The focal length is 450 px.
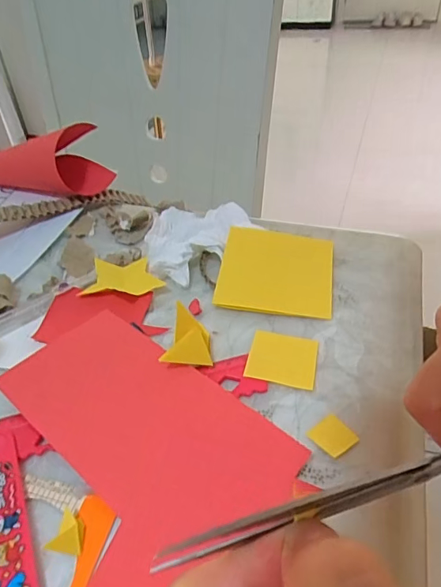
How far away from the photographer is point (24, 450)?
24.7 centimetres

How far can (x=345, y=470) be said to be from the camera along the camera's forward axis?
0.766 feet

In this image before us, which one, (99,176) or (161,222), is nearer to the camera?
(161,222)

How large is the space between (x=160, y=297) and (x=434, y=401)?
21.8 centimetres

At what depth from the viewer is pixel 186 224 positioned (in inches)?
15.97

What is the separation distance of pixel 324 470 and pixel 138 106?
73.5 cm

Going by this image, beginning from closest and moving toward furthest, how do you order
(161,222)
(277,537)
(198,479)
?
1. (277,537)
2. (198,479)
3. (161,222)

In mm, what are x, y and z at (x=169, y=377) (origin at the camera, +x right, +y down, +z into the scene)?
(-30, 50, 270)

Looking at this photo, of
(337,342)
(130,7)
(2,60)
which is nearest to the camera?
(337,342)

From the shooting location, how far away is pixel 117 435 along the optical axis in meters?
0.24

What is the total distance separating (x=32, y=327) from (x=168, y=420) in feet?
0.46

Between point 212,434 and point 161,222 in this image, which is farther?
point 161,222

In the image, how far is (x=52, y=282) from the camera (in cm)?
35.1

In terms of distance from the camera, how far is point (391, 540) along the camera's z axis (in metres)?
0.21

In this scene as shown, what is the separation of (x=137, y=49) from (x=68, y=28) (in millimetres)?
116

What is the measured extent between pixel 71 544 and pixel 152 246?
226 millimetres

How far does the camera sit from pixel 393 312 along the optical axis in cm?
32.0

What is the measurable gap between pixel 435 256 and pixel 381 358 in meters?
1.38

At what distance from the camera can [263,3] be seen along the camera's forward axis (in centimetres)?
60.4

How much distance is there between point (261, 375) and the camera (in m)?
0.28

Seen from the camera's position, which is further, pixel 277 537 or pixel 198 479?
pixel 198 479

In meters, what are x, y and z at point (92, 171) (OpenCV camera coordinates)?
(-0.132, -0.126, 0.465)

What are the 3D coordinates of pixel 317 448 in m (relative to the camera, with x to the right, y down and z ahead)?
(0.051, 0.082, 0.243)
